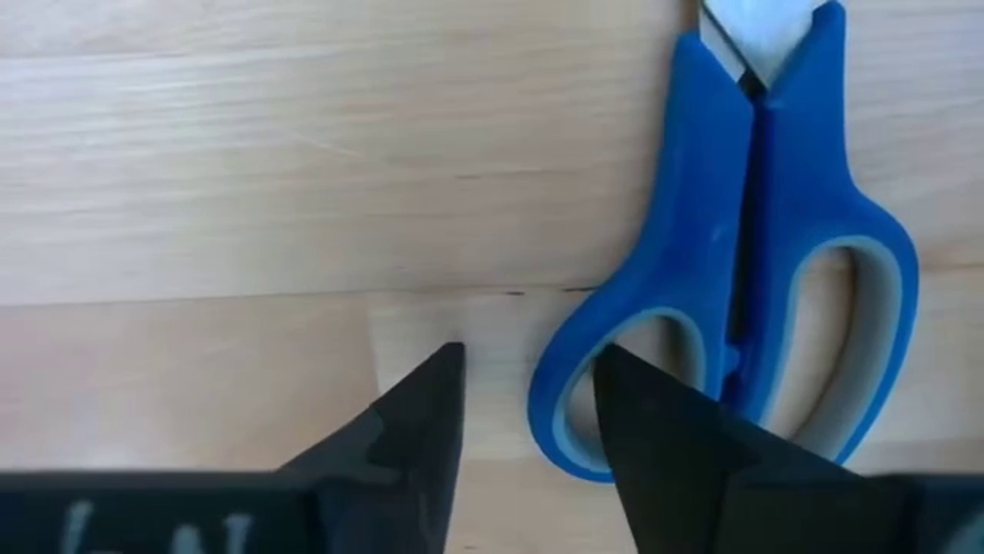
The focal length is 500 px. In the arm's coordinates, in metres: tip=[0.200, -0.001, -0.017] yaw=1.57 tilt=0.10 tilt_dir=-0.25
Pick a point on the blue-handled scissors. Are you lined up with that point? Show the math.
Blue-handled scissors: at (738, 245)
Spot straight below the gripper: (538, 359)
Error right in the image ≈ 0.034 m
Error up in the image ≈ 0.030 m
Image right, in the arm's axes = (cos(yaw), sin(yaw)) = (cos(1.57), sin(1.57)) = (0.001, 1.000)
Image up, in the arm's axes = (-sin(yaw), cos(yaw)) = (-1.000, 0.001)
Move = error right × image right + error up × image up = 0.034 × (0.001, 1.000) + 0.030 × (-1.000, 0.001) = (-0.030, 0.034) m
Goal = tip + move = (0.200, -0.001) + (-0.030, 0.034) = (0.170, 0.033) m
Distance to move = √((-0.030)² + 0.034²) = 0.045 m
Lined up (within 0.02 m)? 0.045 ≥ 0.02, so no
